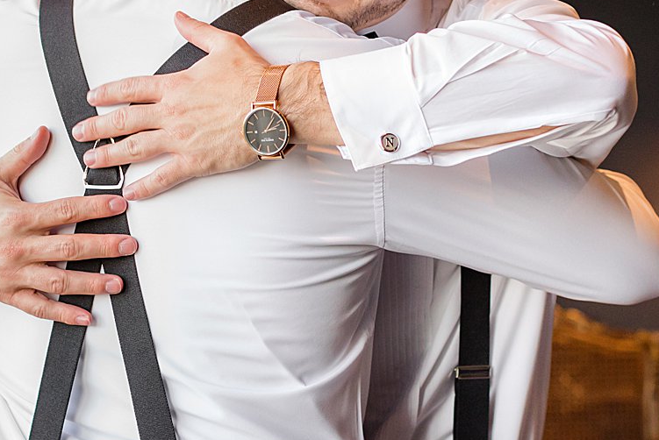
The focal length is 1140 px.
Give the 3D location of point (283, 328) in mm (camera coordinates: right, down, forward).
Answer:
(-36, 84, 893)

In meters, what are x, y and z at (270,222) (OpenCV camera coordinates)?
(-0.05, 0.00, 0.87)

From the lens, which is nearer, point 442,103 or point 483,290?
point 442,103

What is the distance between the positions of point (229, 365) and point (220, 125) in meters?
0.19

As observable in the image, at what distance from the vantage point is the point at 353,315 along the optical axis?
924mm

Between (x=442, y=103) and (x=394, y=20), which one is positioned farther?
(x=394, y=20)

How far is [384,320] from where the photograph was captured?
1.03 m

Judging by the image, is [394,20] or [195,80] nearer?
[195,80]

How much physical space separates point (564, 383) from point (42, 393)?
149 cm

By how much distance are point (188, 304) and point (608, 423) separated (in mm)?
1542

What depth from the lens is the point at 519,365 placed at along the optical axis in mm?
1063

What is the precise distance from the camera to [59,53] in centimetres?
89

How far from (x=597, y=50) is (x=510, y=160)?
0.11m

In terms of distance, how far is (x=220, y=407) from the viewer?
35.8 inches

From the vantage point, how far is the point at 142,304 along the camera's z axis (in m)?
0.90

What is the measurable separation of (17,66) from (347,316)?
0.34 meters

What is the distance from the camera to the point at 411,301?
1.03 meters

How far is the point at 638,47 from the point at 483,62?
1.93ft

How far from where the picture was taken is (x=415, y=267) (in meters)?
1.03

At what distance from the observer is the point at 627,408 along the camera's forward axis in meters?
2.26

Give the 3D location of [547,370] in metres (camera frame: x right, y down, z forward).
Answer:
(0.20, 0.14, 1.08)
